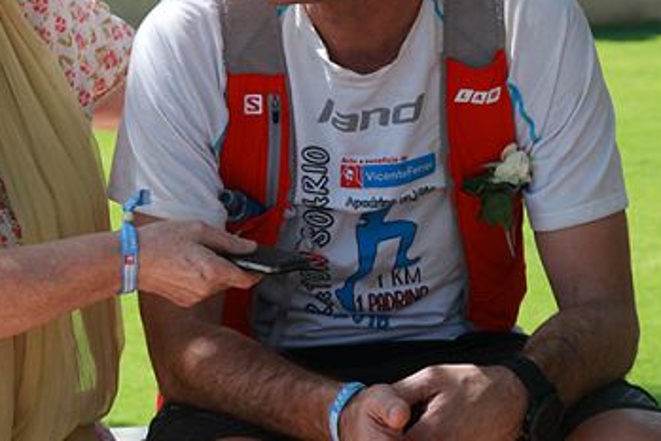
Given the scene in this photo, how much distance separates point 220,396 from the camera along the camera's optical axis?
3298mm

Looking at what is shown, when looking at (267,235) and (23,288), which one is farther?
(267,235)

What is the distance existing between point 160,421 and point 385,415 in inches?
19.0

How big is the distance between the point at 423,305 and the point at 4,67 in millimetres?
836

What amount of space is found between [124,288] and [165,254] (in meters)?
0.08

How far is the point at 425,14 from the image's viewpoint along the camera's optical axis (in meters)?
3.59

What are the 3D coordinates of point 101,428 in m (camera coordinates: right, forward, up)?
(-0.39, 3.57, -0.35)

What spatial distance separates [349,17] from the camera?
356cm

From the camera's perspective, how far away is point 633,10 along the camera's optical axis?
13.5 m

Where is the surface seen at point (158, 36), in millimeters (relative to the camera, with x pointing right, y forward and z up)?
(-288, 3506, 307)

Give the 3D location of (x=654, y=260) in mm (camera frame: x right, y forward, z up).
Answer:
(1103, 7221, -134)

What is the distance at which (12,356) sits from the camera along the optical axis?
3.27m

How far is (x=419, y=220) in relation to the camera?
11.9 feet

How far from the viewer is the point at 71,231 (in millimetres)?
3404

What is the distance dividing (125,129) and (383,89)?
0.44 meters

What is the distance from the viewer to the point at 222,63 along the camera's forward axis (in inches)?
138

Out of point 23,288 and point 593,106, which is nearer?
point 23,288

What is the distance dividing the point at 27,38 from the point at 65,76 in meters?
0.16

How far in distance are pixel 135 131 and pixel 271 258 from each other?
482 mm

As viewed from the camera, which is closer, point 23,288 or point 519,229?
point 23,288

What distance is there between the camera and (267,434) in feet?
10.8
